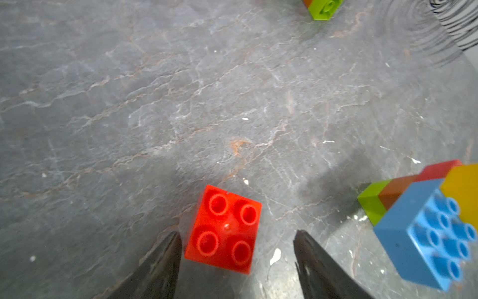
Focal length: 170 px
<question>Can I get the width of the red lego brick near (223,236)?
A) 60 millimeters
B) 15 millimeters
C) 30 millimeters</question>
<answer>C) 30 millimeters</answer>
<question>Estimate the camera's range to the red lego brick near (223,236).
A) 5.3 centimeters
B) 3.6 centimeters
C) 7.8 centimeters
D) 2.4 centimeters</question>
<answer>C) 7.8 centimeters</answer>
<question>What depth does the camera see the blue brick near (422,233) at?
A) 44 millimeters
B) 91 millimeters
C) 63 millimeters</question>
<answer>B) 91 millimeters</answer>
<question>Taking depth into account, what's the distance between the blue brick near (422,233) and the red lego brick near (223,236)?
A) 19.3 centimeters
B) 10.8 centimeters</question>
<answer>B) 10.8 centimeters</answer>
